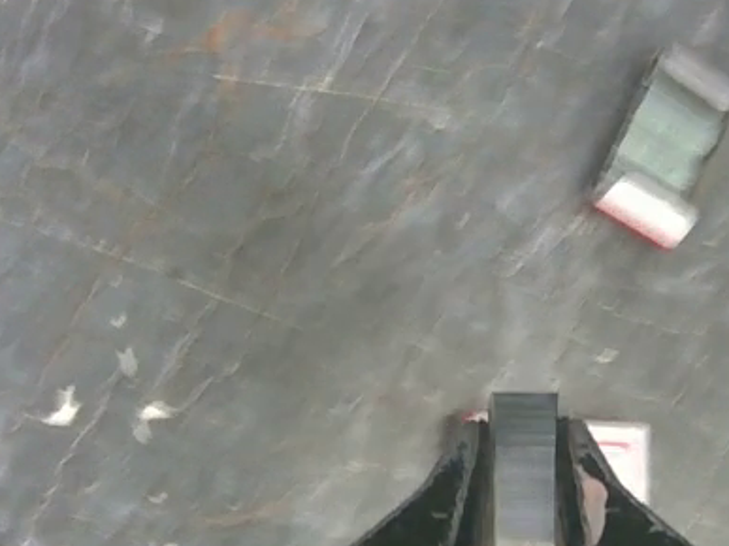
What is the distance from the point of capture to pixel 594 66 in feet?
1.081

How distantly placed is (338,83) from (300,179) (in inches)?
1.56

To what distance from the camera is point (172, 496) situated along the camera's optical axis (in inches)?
10.41

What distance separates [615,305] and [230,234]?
143mm

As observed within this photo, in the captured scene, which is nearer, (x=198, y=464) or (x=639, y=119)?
(x=198, y=464)

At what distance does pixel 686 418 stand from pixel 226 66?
212 mm

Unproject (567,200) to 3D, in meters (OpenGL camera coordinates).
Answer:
(0.079, 0.029, -0.313)

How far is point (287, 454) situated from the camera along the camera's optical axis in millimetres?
273

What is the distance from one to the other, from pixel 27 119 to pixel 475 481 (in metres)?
0.226

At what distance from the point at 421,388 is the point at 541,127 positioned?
0.115 metres

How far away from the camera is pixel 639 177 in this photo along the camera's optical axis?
0.301 meters

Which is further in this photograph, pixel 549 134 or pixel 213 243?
pixel 549 134

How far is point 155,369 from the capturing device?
0.273 m

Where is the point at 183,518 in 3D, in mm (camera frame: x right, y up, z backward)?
(-55, -76, -263)

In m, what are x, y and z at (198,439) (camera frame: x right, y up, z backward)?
(-0.051, -0.053, -0.270)

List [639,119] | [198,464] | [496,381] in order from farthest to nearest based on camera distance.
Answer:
[639,119]
[496,381]
[198,464]

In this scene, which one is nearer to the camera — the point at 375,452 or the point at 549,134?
the point at 375,452

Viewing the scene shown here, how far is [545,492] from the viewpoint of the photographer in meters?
0.140

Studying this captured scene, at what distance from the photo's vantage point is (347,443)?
277 millimetres

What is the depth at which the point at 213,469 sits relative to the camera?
268mm

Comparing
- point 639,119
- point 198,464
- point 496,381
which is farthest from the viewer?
point 639,119

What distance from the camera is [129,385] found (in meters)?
0.271
